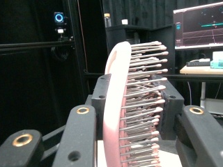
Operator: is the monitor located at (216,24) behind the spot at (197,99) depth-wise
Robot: No
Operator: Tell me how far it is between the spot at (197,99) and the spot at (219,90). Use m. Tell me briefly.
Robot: Somewhere around 0.26 meters.
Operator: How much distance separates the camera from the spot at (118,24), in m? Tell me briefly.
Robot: Estimated at 2.13 meters.
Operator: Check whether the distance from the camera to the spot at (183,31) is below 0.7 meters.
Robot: No
